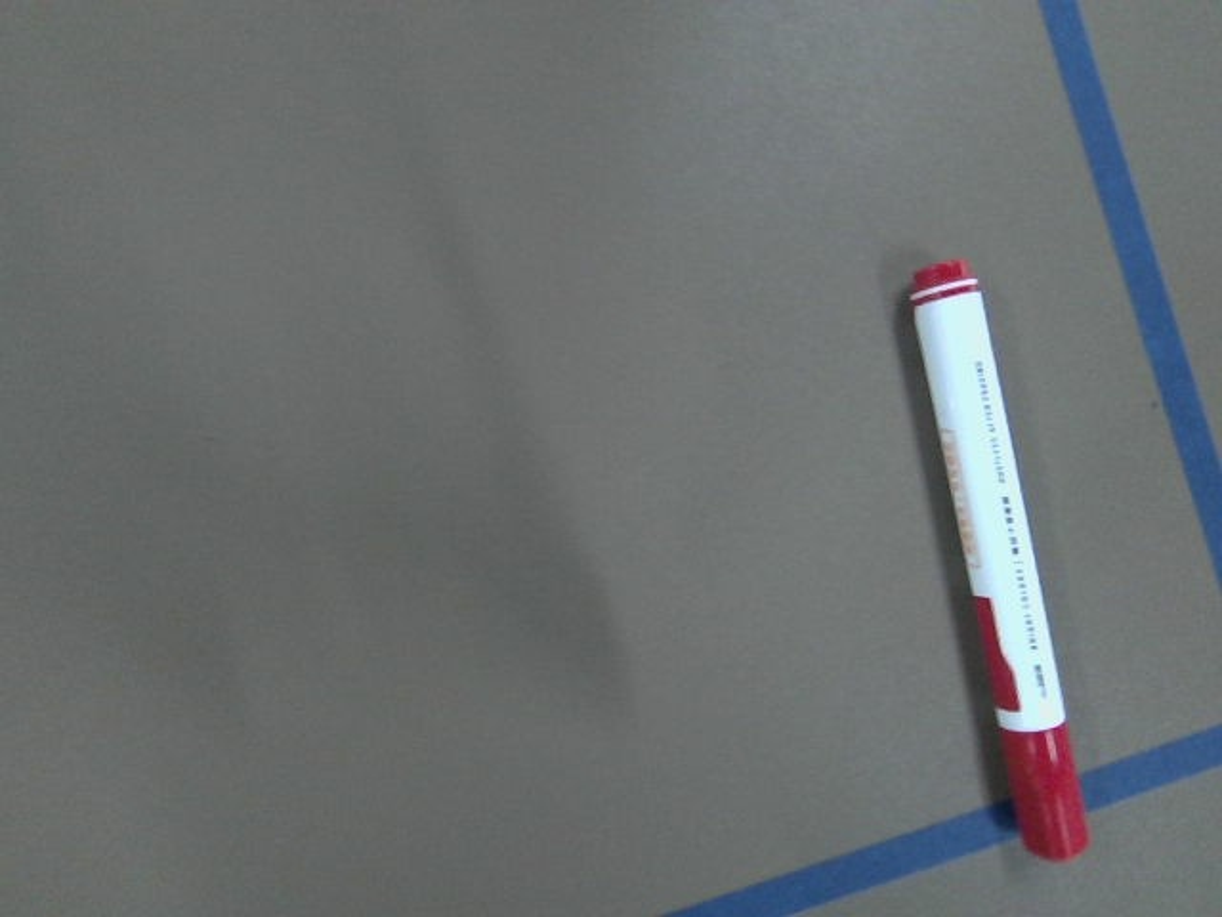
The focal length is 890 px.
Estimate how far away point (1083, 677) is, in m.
0.229
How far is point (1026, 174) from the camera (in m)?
0.229
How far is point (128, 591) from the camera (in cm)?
21.6
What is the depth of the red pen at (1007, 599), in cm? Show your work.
Physical size ~ 15.1 cm
Edges: (939, 262), (1061, 861)
Size in pixels = sqrt((1061 - 939)**2 + (861 - 262)**2) = 611 px
Depth = focal length * physical size / size in pixels = 890 * 15.1 / 611 = 22.0 cm
